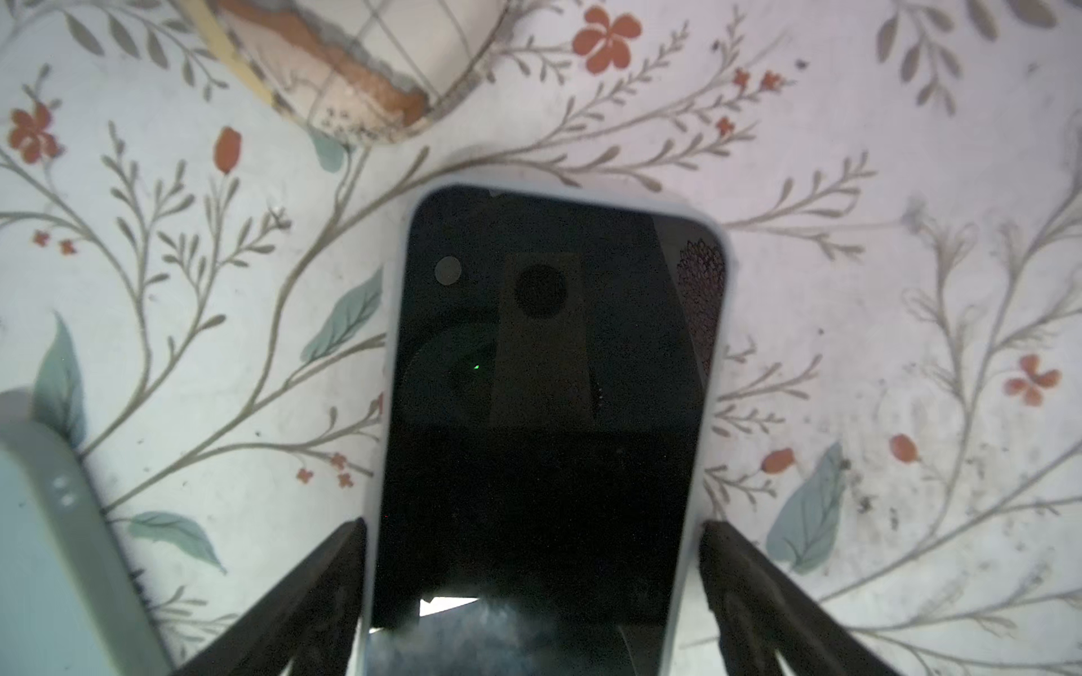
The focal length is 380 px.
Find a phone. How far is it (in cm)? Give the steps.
Location: (550, 346)
Endpoints: (388, 423), (696, 462)
Size in the image = sqrt((696 - 388)^2 + (462 - 423)^2) = 310 px
Physical size: about 7.5 cm
Depth = focal length * physical size / size in the image = 380 * 7.5 / 310 = 9.2 cm
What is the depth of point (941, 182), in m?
0.089
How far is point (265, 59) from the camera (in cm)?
6.4
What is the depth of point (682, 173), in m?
0.090
